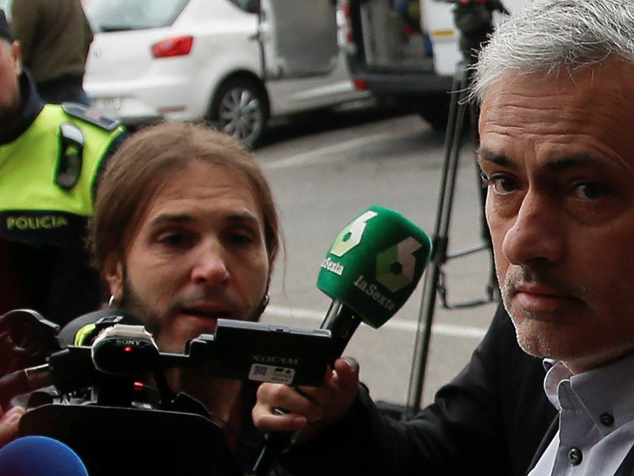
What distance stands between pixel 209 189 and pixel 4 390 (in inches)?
29.2

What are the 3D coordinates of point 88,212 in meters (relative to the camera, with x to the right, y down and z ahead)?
(-0.55, -0.06, 3.16)

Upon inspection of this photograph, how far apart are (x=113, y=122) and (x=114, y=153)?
9.0 inches

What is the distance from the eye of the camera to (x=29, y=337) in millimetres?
1891

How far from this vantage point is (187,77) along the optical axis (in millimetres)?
10810

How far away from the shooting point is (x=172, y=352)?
7.43 ft

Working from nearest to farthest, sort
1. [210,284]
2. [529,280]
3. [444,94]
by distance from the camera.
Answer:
[529,280] → [210,284] → [444,94]

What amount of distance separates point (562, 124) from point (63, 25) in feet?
19.2

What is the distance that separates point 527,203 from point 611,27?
0.81ft

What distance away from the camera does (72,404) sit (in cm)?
163

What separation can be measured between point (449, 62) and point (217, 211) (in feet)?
23.4

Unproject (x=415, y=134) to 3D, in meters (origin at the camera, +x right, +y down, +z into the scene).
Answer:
(0.89, -0.94, 11.76)

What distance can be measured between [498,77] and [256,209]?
851 millimetres

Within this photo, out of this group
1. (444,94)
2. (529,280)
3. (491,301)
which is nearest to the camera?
(529,280)

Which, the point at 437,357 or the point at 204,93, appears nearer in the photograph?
the point at 437,357

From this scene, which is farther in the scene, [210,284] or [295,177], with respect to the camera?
[295,177]

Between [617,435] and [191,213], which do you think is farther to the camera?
[191,213]

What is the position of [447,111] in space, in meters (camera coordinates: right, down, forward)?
(1.07, -1.04, 10.70)

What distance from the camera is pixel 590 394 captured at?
166 cm

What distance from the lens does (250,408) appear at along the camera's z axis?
243 centimetres

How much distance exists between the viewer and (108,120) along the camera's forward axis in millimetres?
3400

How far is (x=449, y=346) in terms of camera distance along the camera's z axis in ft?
19.7

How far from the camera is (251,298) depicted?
2.36m
